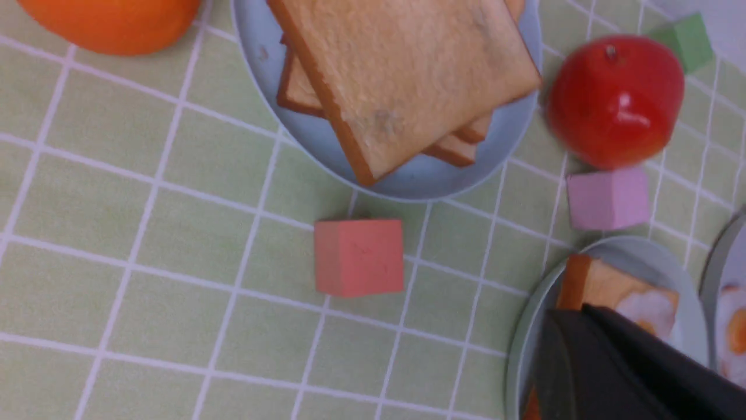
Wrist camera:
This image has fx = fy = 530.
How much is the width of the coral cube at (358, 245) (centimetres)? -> About 4.4 cm.
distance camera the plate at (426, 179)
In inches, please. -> I'd say 11.8 in.
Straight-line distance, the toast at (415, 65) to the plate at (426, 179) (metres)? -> Best guess: 0.075 m.
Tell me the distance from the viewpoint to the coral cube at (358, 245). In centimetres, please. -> It's roughly 24.7 cm from the lens.
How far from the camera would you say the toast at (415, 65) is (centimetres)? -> Roughly 24.4 cm.
